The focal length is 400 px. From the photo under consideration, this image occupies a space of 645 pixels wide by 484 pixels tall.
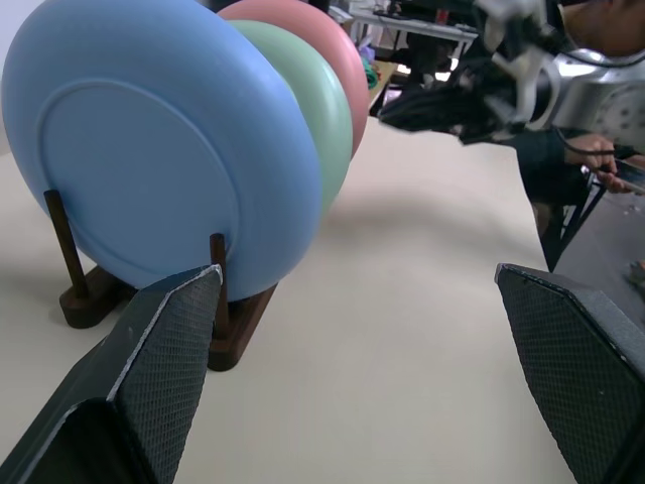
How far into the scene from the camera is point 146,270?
0.253 metres

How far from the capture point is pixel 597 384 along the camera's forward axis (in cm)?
6.5

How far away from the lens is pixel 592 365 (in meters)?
0.066

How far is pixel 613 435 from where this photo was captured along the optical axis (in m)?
0.062

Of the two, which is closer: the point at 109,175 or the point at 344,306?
the point at 109,175

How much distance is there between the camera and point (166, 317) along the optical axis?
2.79 inches

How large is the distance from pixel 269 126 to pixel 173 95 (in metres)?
0.044

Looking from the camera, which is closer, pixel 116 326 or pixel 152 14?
pixel 116 326

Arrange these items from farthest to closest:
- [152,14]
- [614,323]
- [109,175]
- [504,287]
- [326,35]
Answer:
[326,35], [109,175], [152,14], [504,287], [614,323]

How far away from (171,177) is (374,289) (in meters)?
0.182

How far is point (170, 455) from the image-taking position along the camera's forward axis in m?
0.070

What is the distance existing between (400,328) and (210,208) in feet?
0.535

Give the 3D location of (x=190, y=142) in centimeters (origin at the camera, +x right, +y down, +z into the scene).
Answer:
(-6.2, -4.7, 18.6)

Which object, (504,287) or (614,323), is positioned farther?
(504,287)

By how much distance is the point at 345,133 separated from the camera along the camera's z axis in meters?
0.265

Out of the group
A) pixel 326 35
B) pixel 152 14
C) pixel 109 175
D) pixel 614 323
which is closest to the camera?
pixel 614 323

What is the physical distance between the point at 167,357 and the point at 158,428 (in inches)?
0.45

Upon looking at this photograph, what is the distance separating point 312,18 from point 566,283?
0.284 m

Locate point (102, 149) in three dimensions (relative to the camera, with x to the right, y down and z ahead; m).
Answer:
(-0.113, -0.048, 0.202)

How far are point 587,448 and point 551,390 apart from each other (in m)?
0.012

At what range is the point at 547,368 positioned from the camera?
0.079m

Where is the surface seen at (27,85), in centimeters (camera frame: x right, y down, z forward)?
(-14.3, -7.7, 19.1)

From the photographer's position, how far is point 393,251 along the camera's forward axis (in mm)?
369
